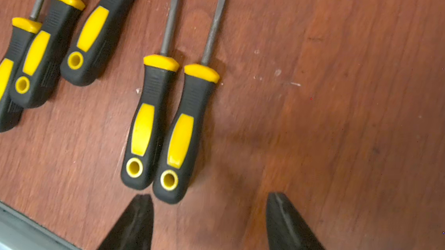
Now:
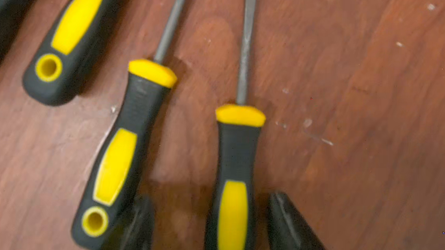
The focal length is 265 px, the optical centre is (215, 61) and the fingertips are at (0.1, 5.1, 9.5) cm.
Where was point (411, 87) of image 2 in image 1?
[357, 27]
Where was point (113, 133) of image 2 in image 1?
[139, 107]
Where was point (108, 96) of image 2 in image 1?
[133, 82]
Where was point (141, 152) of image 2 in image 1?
[159, 117]
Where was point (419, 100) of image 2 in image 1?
[365, 36]
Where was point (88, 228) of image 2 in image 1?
[131, 172]
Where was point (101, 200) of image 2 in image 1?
[136, 153]
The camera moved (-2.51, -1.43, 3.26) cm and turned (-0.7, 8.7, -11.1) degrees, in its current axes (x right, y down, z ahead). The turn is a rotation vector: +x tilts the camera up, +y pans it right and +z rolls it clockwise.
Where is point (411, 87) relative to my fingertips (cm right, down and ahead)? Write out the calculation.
Match in image 1: (357, 27)
Lens distortion: small
With the camera's turn undone = (357, 27) rotated by (0.7, -8.7, 11.1) degrees = (313, 49)
Disparity in x = 313 - 411 = -98 px
Pixels from centre = 313 - 215 = 98 px
Depth = (focal length * move right - pixels from centre * move ahead) / disparity = (265 * (-2.51) - 98 * 3.26) / (-98) = (-665.15 - 319.48) / (-98) = -984.63 / (-98) = 10.0 cm
Right of the camera = (x - centre x) * depth / focal length = (411 - 215) * 10.0 / 265 = 7.4 cm
Down from the camera = (y - centre y) * depth / focal length = (87 - 61) * 10.0 / 265 = 1.0 cm
From the fingertips = (right, down, depth) - fingertips = (7.4, 1.0, 10.0) - (0.1, 5.1, 9.5) = (7.3, -4.1, 0.5) cm
Between the fingers? no
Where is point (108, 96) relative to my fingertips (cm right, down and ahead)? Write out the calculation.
Match in image 1: (133, 82)
Lens distortion: small
With the camera's turn undone = (133, 82) rotated by (0.7, -8.7, 11.1) degrees = (84, 59)
Disparity in y = 59 - 96 = -37 px
Pixels from centre = 59 - 61 = -2 px
Depth = (focal length * move down - pixels from centre * move ahead) / disparity = (265 * (-1.43) - (-2) * 3.26) / (-37) = (-378.95 - (-6.52)) / (-37) = -372.43 / (-37) = 10.1 cm
Right of the camera = (x - centre x) * depth / focal length = (108 - 215) * 10.1 / 265 = -4.1 cm
Down from the camera = (y - centre y) * depth / focal length = (96 - 61) * 10.1 / 265 = 1.3 cm
From the fingertips = (right, down, depth) - fingertips = (-4.1, 1.3, 10.1) - (0.1, 5.1, 9.5) = (-4.2, -3.8, 0.6) cm
Between the fingers? no
